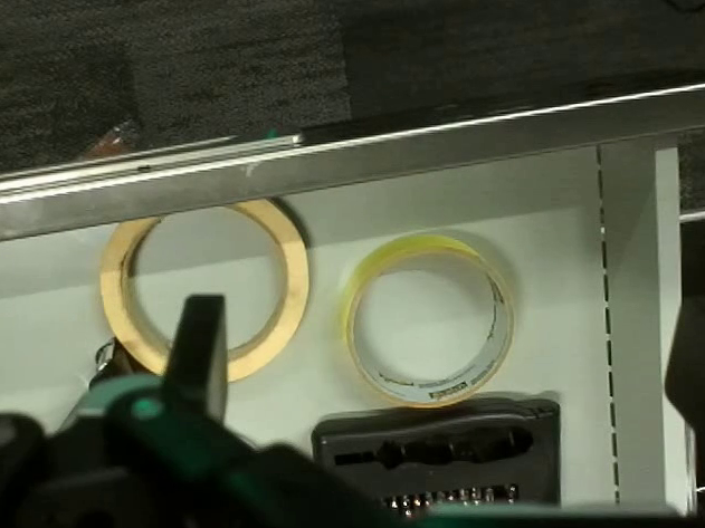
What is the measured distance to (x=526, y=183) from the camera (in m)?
0.418

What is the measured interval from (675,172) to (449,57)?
0.754m

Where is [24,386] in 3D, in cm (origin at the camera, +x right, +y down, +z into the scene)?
(-16.5, 6.2, 40.0)

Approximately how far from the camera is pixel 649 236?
39.4 cm

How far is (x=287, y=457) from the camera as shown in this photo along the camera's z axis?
95 millimetres

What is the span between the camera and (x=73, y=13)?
1024 millimetres

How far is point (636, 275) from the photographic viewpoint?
1.347 ft

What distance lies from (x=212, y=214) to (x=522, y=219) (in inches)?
6.14

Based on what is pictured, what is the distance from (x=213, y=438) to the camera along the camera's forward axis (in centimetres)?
10.4

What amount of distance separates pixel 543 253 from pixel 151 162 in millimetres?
207

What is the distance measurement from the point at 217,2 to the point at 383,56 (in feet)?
0.736

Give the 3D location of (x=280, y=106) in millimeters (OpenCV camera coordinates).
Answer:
(-95, -207, 1079)

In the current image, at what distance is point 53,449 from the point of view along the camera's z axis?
0.109 metres

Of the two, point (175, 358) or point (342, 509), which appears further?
point (175, 358)

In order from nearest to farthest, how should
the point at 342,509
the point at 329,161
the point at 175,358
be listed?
1. the point at 342,509
2. the point at 175,358
3. the point at 329,161

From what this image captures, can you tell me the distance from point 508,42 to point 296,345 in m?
0.798

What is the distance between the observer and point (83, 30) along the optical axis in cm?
103.0

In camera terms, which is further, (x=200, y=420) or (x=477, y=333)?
(x=477, y=333)

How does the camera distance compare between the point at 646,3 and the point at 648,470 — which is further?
the point at 646,3

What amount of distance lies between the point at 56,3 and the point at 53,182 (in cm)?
79.3

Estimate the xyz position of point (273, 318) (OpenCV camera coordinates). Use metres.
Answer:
(-0.040, 0.027, 0.405)

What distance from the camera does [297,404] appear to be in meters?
0.429

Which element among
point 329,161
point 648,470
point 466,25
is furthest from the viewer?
point 466,25
